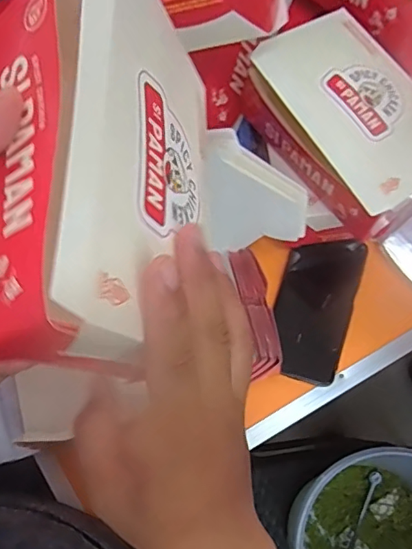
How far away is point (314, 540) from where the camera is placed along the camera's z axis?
0.78 metres

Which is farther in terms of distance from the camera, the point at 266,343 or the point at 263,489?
the point at 263,489

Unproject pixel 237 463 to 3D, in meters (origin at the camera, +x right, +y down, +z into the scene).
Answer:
(0.015, 0.094, 0.245)

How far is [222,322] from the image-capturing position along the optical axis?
244 millimetres

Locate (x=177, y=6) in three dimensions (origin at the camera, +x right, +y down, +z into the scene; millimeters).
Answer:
(-20, -177, 378)

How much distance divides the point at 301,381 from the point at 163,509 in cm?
31.9

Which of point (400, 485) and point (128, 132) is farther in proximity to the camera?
point (400, 485)

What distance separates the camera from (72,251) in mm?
185

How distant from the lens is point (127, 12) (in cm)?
23.9

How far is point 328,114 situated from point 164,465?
1.106 ft

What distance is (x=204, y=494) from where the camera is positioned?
8.99 inches

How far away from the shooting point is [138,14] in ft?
0.82

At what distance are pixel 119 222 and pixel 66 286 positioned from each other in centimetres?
4.0

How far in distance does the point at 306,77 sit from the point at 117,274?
32.0 centimetres

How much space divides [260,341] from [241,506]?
0.22 m

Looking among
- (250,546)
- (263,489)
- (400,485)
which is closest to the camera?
(250,546)

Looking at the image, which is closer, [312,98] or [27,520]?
[27,520]

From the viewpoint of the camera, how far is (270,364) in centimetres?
45.1

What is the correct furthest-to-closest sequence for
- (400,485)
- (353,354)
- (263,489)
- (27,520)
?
(263,489), (400,485), (353,354), (27,520)

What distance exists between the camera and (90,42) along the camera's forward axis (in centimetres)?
21.3

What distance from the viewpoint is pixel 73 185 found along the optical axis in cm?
19.3

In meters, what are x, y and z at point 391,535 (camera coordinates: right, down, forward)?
(0.286, 0.403, 0.750)
